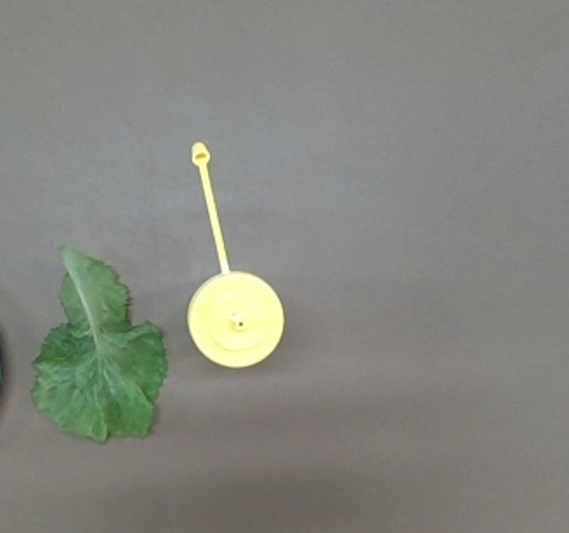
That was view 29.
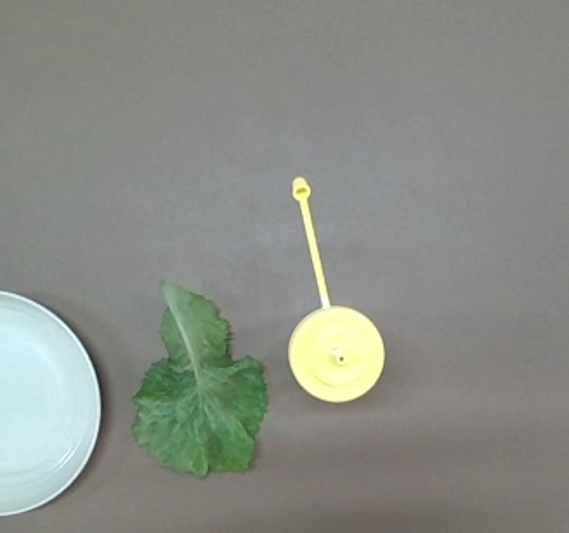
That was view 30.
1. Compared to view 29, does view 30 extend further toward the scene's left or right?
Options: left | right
left
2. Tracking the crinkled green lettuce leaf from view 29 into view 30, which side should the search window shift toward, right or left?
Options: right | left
right
